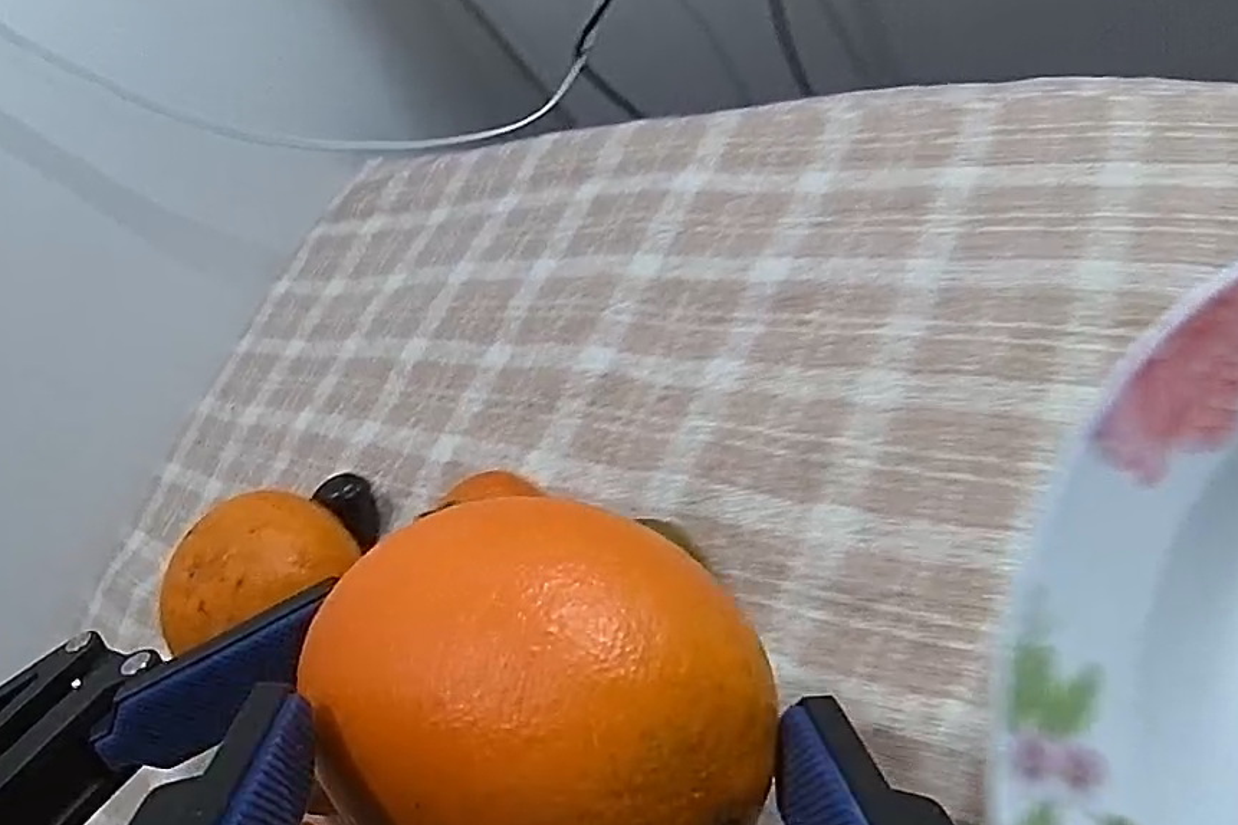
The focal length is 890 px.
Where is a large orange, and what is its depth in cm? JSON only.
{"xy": [524, 673], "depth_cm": 10.5}
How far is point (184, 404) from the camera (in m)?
0.457
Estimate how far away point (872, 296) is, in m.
0.225
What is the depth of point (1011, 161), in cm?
21.6
